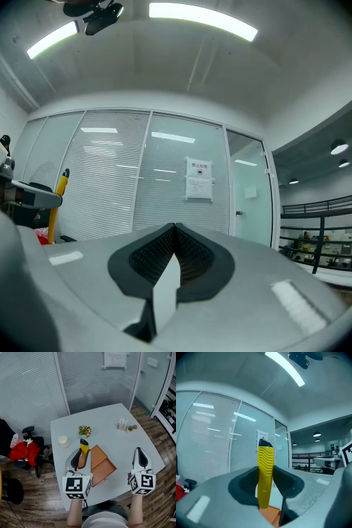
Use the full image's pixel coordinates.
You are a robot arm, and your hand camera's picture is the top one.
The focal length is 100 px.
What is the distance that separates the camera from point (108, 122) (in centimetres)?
115.4

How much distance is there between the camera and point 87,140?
1.052 meters

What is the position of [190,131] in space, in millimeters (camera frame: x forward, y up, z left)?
(1283, 578, -192)

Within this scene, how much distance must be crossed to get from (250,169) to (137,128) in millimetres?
1939

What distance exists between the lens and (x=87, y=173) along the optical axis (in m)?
0.967

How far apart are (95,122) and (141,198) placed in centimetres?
122.4

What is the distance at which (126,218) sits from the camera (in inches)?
36.83

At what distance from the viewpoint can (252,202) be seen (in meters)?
1.613

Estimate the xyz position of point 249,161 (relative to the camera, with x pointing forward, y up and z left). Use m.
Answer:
(1.452, 0.221, -1.168)

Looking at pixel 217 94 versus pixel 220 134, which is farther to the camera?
pixel 217 94

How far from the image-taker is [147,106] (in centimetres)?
129.3

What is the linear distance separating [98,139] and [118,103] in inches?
25.85

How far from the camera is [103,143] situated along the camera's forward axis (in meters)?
1.077

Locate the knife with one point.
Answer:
(61, 184)

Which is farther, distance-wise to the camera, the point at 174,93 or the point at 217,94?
the point at 217,94

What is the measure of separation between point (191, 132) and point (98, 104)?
1.529 m

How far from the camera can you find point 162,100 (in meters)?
1.356

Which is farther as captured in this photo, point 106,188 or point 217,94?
point 217,94
